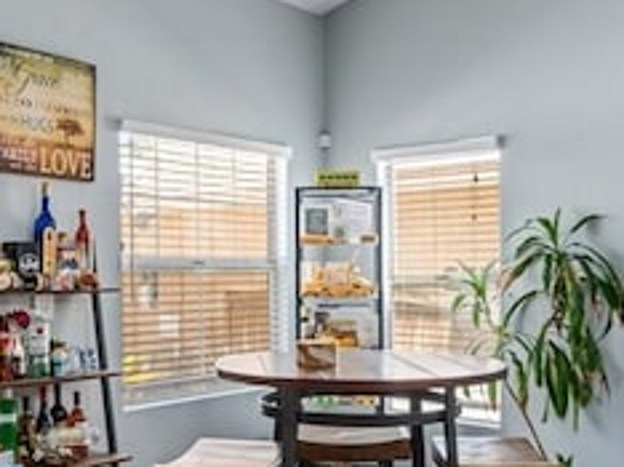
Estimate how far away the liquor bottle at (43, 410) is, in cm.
341.0
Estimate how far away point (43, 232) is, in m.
3.377
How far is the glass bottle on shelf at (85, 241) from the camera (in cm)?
354.1
